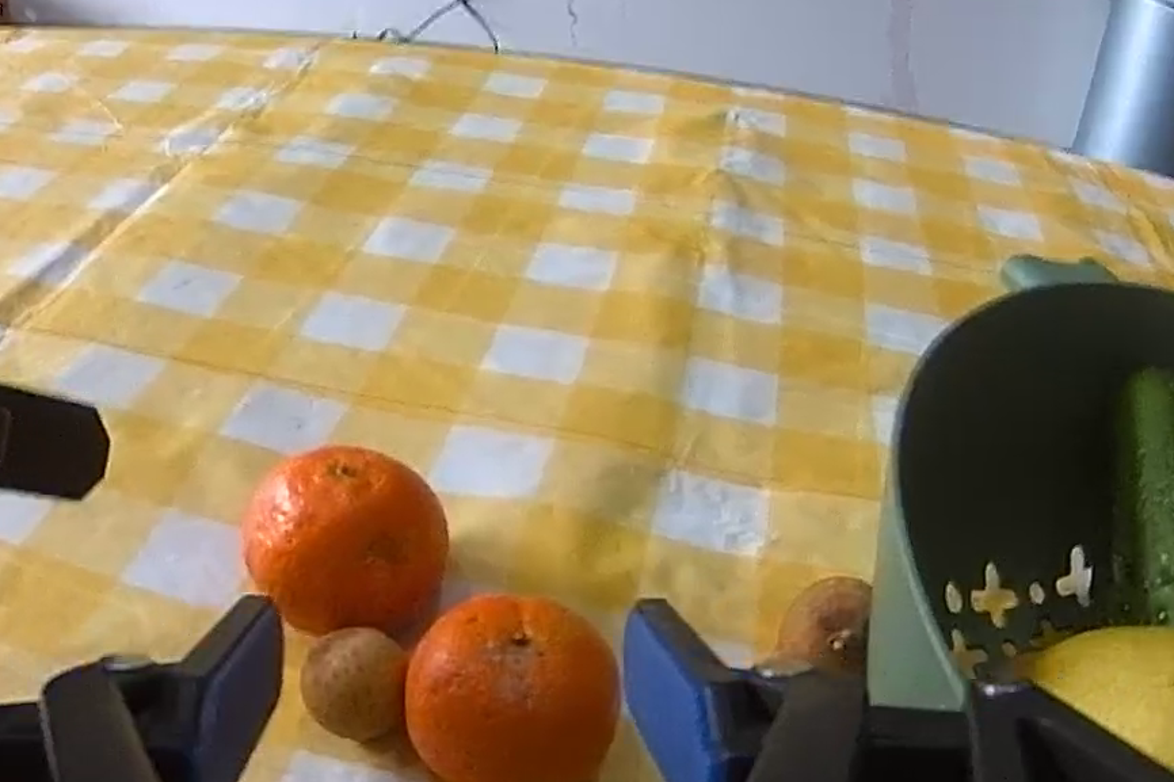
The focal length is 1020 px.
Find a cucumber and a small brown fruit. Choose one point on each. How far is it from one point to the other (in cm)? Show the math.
Cucumber: pixel (1171, 503), depth: about 18.6 cm
Small brown fruit: pixel (351, 682), depth: about 19.9 cm
Gap across the image: about 18.5 cm
Depth gap = 19.9 - 18.6 = 1.3 cm
Distance = sqrt(gap across the image^2 + depth gap^2) = sqrt(18.5^2 + 1.3^2) = 18.5 cm
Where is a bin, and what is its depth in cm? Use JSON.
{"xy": [1165, 76], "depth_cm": 118.7}
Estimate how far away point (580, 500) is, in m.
0.268
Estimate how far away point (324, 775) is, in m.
0.202
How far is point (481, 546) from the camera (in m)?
0.255
